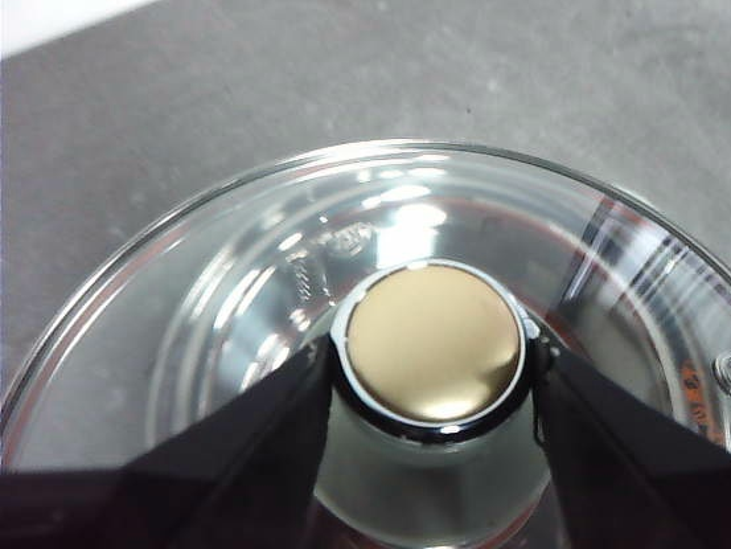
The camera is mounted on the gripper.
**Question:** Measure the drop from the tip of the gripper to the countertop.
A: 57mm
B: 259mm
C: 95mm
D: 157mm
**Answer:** B: 259mm

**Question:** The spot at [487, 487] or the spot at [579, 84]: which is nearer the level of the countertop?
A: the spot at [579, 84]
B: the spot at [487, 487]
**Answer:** A: the spot at [579, 84]

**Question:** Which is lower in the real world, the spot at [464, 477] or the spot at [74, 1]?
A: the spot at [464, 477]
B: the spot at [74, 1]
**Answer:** B: the spot at [74, 1]

